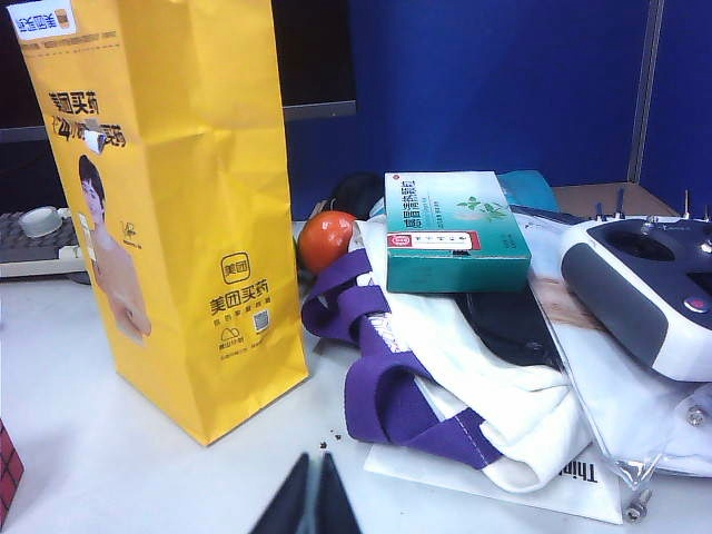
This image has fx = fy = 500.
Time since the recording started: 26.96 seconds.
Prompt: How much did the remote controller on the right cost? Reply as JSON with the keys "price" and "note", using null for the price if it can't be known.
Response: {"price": null, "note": "The photo does not show what the controller cost."}

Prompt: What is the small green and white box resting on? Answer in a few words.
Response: A white cloth with purple straps

Prompt: Along the viewing direction, how far away is the cube at <6, 473>?
Response: 320 millimeters

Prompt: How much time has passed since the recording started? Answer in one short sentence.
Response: 26.96 seconds have passed since the recording started.

Prompt: What distance is point <628, 315> from the camera at?
Response: 322 millimeters

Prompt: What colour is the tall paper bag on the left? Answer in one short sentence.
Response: The tall paper bag is yellow.

